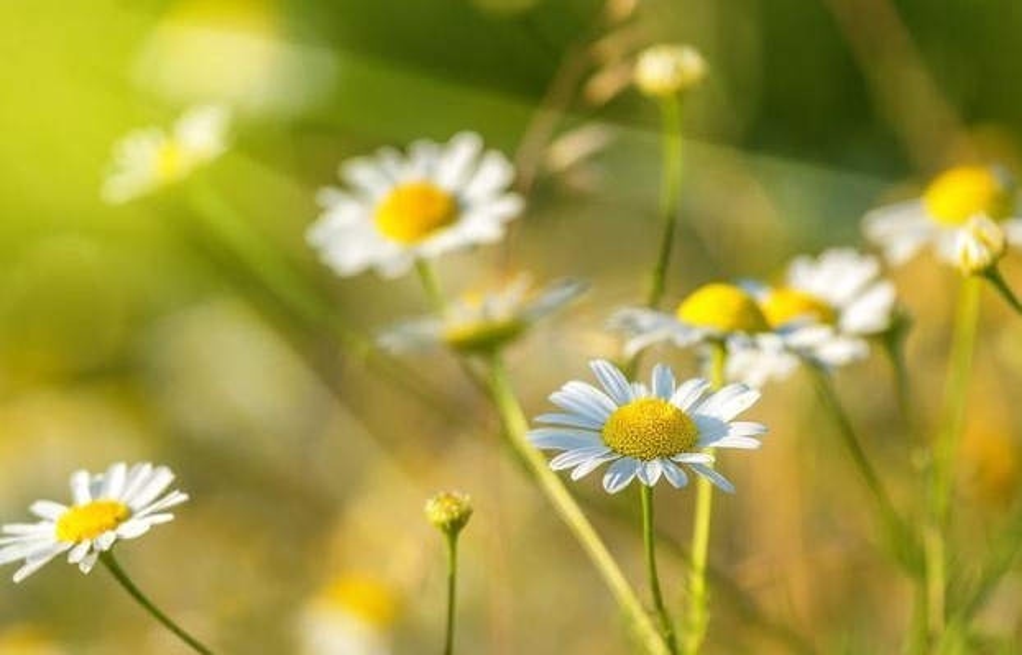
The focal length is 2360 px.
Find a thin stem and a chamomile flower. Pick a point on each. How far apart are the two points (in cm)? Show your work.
Thin stem: pixel (947, 455), depth ~ 27.2 cm
Chamomile flower: pixel (644, 427), depth ~ 22.3 cm
Gap across the image ~ 3.8 cm
Depth gap = 27.2 - 22.3 = 4.9 cm
Straight-line distance = sqrt(gap across the image**2 + depth gap**2) = sqrt(3.8**2 + 4.9**2) = 6.2 cm
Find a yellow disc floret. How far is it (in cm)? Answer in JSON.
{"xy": [649, 430], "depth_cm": 22.3}
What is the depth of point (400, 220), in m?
0.30
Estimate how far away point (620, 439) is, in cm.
22.3
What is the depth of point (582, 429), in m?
0.23
